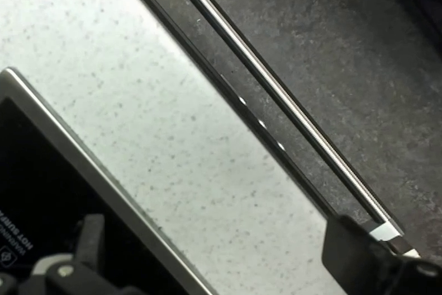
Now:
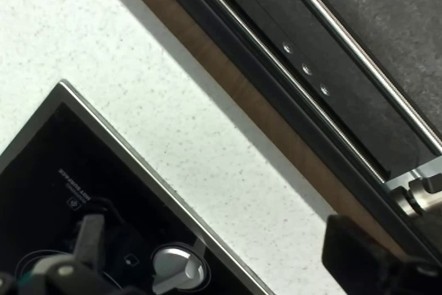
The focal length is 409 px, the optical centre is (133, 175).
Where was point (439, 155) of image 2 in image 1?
[381, 222]
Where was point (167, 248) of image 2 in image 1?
out of view
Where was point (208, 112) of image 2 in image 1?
[213, 109]
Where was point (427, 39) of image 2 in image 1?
hidden
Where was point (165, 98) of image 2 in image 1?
[156, 91]
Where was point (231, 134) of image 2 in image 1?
[242, 138]
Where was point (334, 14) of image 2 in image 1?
[276, 78]
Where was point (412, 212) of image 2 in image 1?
hidden
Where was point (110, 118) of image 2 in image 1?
[74, 122]
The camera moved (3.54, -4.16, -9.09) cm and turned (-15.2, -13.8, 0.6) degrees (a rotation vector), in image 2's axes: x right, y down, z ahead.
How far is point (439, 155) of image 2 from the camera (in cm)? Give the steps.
Same point in image 1: (381, 222)
Lens distortion: small
Without the rotation = (381, 222) rotated by (15.2, 13.8, -0.6) degrees = (545, 107)
Disparity in x = 545 − 439 = 106 px
Pixels from centre = 545 − 133 = 412 px
Depth = (focal length × move right − pixels from centre × move ahead) / disparity = (409 × 3.54 − 412 × (-9.09)) / 106 = (1447.86 − (-3745.08)) / 106 = 5192.94 / 106 = 49.0 cm
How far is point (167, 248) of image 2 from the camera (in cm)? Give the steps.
Same point in image 1: out of view, so can't triangulate
Depth ≈ 32.4 cm
